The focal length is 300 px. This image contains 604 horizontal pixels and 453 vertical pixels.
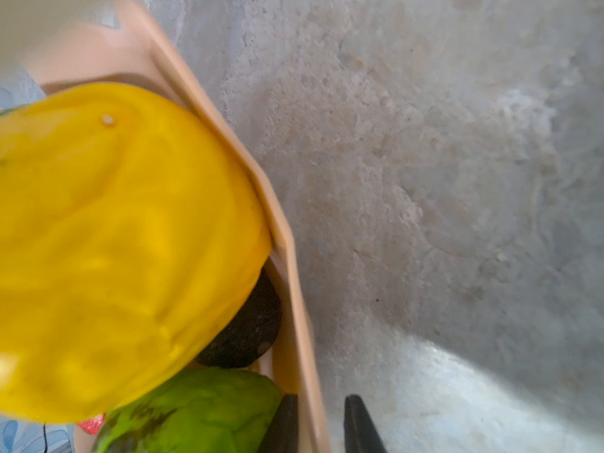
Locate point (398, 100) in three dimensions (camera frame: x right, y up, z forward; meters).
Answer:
(0.034, 0.041, 0.105)

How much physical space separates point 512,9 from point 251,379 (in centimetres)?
13.4

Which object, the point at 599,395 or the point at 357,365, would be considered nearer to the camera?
the point at 599,395

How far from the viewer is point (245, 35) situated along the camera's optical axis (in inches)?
5.79

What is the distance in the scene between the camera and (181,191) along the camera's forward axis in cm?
6.3

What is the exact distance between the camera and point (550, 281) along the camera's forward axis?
0.08 m

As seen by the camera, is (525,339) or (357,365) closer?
(525,339)

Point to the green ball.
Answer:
[180, 433]

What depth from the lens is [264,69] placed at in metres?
0.14

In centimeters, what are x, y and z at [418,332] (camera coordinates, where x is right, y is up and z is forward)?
(4.5, -3.8, 11.1)

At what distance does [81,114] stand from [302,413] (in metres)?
0.10

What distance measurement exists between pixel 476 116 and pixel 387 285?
0.06 metres

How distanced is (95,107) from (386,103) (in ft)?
0.28

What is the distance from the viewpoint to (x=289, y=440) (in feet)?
0.24

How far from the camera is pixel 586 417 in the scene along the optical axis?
0.08 metres

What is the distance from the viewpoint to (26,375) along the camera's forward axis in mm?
54

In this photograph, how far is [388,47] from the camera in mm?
105

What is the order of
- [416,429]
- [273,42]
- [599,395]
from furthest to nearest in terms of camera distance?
[273,42] > [416,429] > [599,395]
